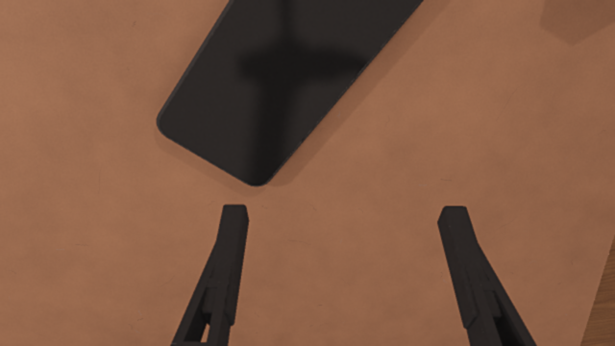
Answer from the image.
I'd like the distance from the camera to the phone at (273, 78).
0.195 m
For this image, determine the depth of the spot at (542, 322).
0.323 m
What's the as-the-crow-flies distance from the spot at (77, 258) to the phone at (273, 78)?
0.183 m
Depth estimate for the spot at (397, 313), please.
0.307 m
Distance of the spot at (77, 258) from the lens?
0.260 m
